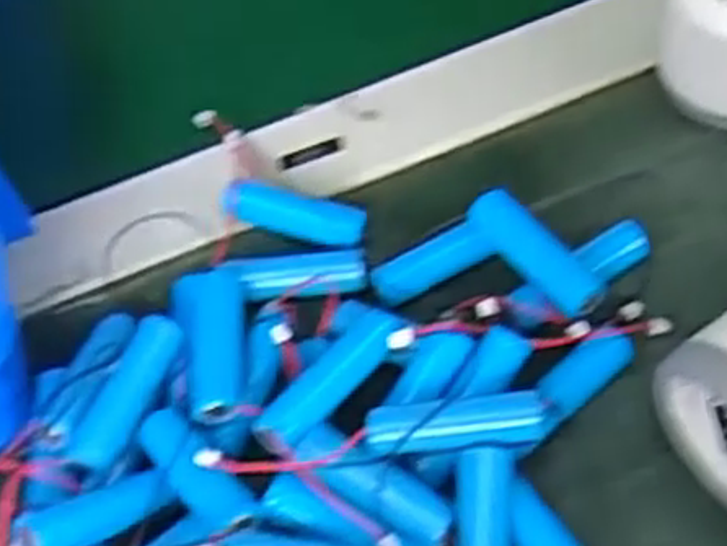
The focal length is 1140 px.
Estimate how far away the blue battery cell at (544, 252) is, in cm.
36.2
